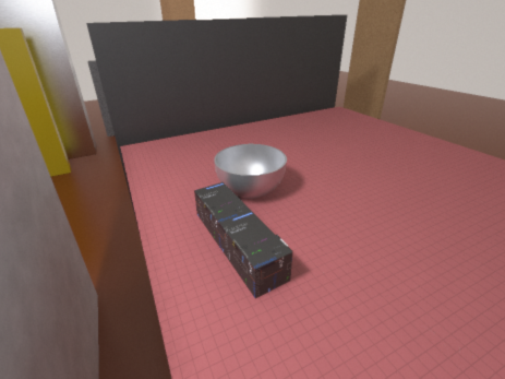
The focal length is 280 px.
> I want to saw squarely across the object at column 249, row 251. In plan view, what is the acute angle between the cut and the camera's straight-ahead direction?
59°
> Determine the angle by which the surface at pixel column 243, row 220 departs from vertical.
90°
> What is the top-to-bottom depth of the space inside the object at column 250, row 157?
8.4 centimeters
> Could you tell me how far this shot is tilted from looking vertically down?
58°
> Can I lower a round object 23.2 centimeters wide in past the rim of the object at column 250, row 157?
no
